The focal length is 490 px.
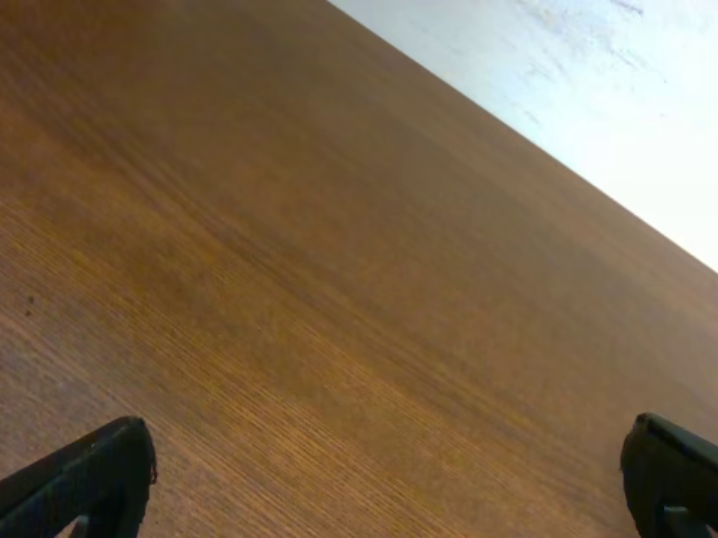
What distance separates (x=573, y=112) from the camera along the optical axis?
546 millimetres

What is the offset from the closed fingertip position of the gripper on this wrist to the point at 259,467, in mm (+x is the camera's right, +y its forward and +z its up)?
(-50, 124, -54)

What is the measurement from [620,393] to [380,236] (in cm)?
21.3

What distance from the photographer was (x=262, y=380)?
0.246m

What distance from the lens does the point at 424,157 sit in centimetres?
45.2

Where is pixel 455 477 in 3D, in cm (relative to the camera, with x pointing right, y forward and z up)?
(5.1, 25.1, -11.0)

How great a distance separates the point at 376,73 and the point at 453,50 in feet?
0.395

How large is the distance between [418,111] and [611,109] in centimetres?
22.3

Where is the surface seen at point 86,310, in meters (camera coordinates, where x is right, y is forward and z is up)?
(-0.127, 0.235, -0.019)

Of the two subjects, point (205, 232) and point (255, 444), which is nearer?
point (255, 444)

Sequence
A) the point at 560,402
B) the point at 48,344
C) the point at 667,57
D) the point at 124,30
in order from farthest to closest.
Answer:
the point at 667,57
the point at 124,30
the point at 560,402
the point at 48,344

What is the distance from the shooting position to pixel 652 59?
0.483 metres

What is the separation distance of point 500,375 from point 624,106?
0.385 meters

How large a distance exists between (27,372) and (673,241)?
63.4cm

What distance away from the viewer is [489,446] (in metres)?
0.272

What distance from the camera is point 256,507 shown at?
0.681 ft

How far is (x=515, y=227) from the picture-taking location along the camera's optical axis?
436 mm

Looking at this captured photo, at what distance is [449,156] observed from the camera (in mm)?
472

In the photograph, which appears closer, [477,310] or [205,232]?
[205,232]

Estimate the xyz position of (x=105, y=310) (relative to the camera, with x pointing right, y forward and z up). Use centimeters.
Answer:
(-11.9, 23.9, -2.0)

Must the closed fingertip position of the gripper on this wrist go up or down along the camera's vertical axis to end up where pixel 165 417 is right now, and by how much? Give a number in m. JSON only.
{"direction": "down", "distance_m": 0.031}

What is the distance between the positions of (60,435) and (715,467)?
8.57 inches

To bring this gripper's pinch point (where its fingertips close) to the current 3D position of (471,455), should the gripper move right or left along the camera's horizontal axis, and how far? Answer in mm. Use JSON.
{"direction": "right", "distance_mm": 56}

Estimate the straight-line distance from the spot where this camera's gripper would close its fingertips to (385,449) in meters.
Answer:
0.163

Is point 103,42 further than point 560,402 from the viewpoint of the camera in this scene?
Yes

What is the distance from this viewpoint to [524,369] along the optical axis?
322 millimetres

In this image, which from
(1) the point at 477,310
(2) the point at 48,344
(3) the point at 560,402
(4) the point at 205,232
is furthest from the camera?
(1) the point at 477,310
